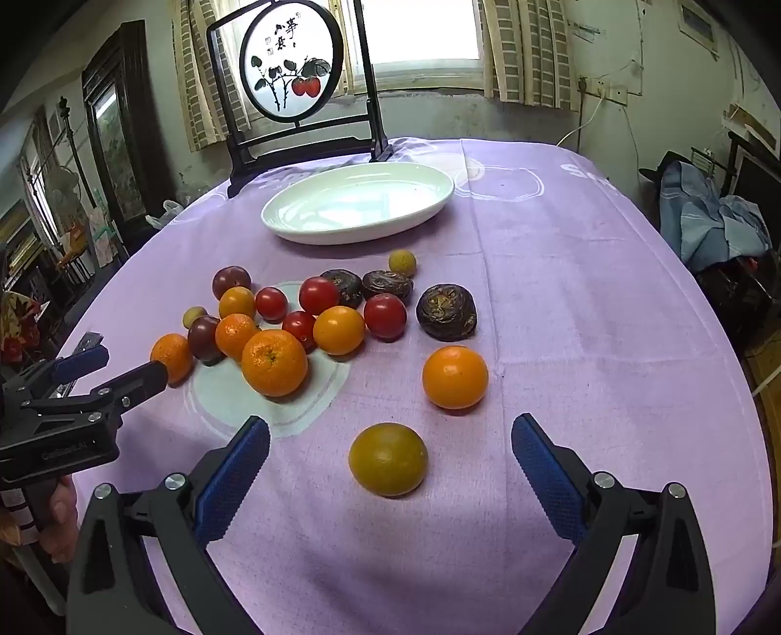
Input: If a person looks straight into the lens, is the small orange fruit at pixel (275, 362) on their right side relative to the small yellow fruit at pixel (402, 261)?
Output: yes
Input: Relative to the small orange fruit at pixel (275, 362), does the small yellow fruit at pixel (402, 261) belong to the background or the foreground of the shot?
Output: the background
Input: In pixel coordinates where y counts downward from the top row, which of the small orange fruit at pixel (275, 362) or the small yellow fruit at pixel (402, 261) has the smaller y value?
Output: the small yellow fruit
